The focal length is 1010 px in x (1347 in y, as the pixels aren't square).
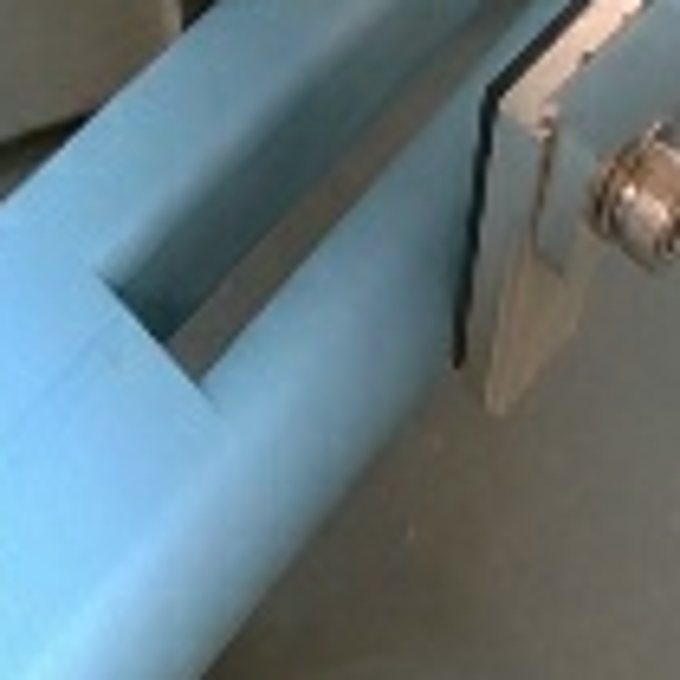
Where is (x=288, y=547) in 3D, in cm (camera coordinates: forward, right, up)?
(12.3, -0.6, -1.9)

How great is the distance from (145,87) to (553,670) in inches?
4.09

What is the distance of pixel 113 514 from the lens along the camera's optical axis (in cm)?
11.2

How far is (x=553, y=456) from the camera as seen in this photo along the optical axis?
0.663 feet

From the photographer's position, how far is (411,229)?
0.437ft

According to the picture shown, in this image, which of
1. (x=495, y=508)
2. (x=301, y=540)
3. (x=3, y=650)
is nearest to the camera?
(x=3, y=650)

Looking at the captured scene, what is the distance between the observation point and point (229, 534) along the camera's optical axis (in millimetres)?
116

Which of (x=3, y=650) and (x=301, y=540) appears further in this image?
(x=301, y=540)

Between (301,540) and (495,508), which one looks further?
(495,508)

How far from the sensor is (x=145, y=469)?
0.115 meters

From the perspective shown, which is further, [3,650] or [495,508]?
[495,508]

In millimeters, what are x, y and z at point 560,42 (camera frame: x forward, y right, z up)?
(113, 24, 25)

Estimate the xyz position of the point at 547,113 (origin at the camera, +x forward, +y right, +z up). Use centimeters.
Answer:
(10.9, 2.2, 1.8)

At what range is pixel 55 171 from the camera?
13.4 cm

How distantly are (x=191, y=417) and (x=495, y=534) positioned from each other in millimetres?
91

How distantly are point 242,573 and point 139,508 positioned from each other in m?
0.014

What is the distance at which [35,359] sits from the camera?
0.396 ft

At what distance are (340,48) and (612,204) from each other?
5.2 centimetres

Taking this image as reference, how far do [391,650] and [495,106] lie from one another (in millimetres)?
91

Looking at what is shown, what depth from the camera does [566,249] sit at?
11.7 centimetres

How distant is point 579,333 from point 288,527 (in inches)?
4.46

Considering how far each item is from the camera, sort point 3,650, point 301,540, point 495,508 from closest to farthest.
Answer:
point 3,650 → point 301,540 → point 495,508

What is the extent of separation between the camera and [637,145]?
0.110 metres
